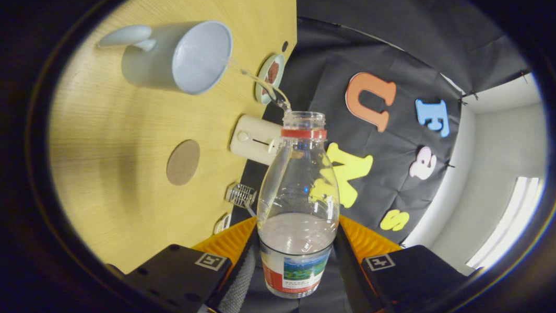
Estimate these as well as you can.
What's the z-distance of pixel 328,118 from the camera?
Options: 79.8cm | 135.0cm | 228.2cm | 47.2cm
79.8cm
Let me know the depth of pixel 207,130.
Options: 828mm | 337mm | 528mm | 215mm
337mm
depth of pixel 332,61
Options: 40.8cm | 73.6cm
73.6cm
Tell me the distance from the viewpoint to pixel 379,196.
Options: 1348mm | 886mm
886mm
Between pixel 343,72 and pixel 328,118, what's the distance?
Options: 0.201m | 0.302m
0.302m
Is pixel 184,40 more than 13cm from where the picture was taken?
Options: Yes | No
No
